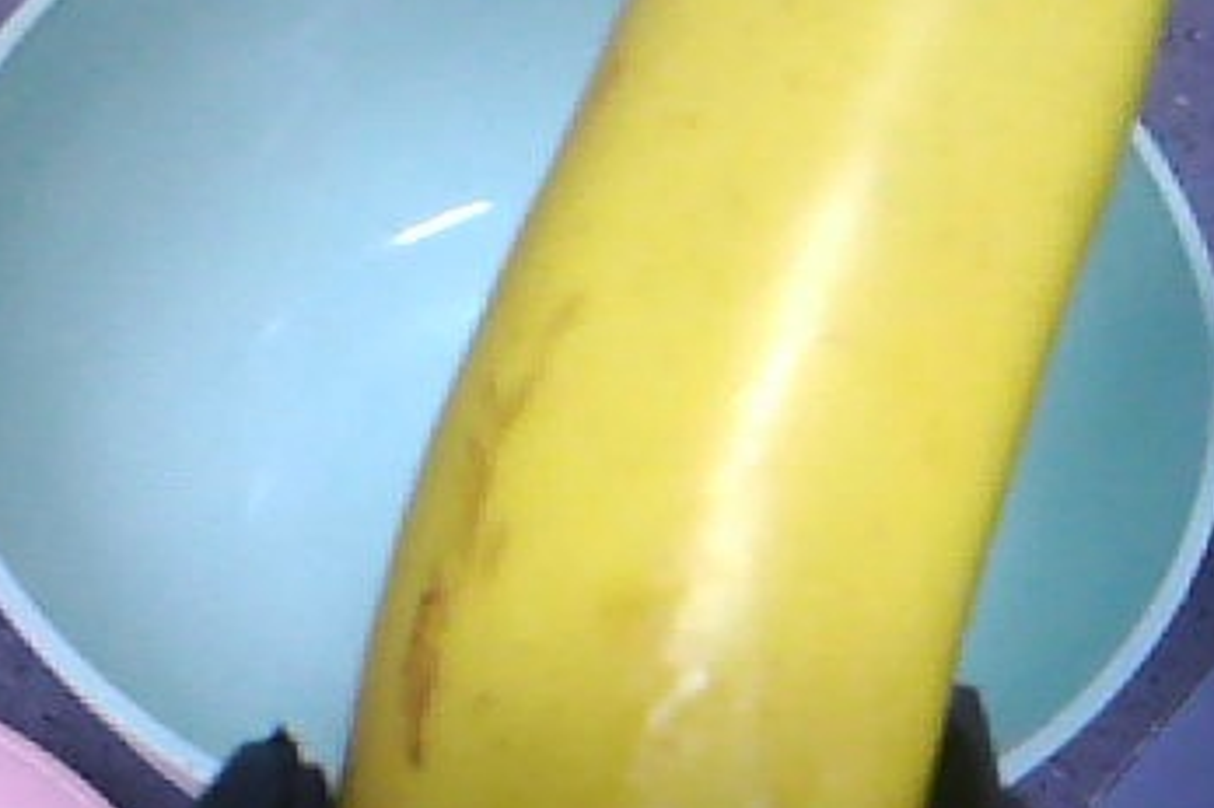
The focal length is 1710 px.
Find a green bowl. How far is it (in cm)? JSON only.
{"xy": [232, 176], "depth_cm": 31.7}
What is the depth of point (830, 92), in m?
0.10
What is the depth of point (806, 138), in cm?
10.5
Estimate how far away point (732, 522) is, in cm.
10.0
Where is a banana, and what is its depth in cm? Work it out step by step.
Location: (715, 487)
Edge pixels: (413, 500), (963, 621)
Apparent span = √((963 − 413)² + (621 − 500)²) = 563 px
Actual span ≈ 3.6 cm
Depth = focal length × actual span ÷ apparent span = 1710 × 3.6 ÷ 563 = 10.9 cm
